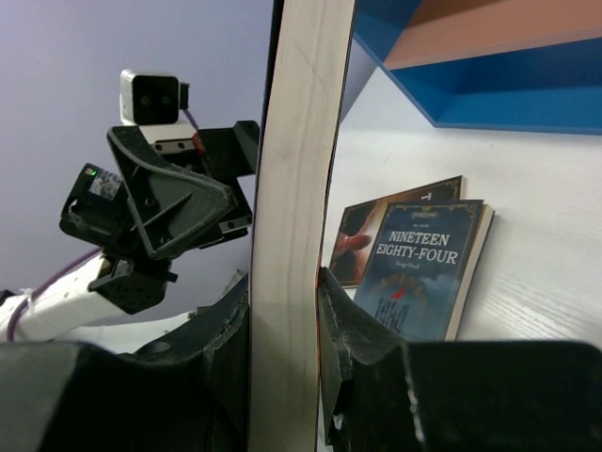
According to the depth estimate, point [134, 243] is 35.9 centimeters from the camera.
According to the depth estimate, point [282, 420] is 10.6 centimeters from the camera.
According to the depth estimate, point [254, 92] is 72.3 centimeters from the camera.
